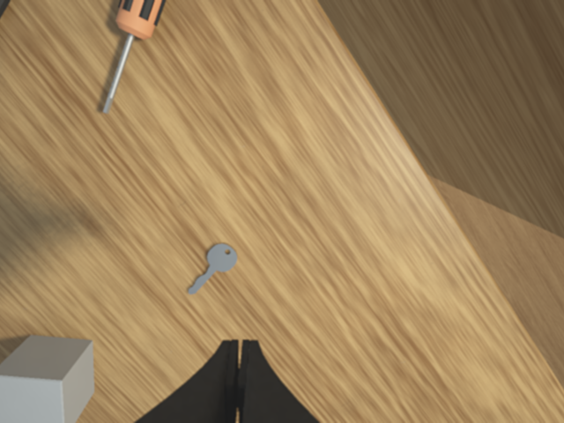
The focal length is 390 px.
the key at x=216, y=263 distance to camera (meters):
0.275
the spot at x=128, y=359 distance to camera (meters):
0.298
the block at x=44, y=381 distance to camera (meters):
0.248
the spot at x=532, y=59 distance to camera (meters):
0.424
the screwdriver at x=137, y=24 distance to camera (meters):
0.218
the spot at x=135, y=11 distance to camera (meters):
0.215
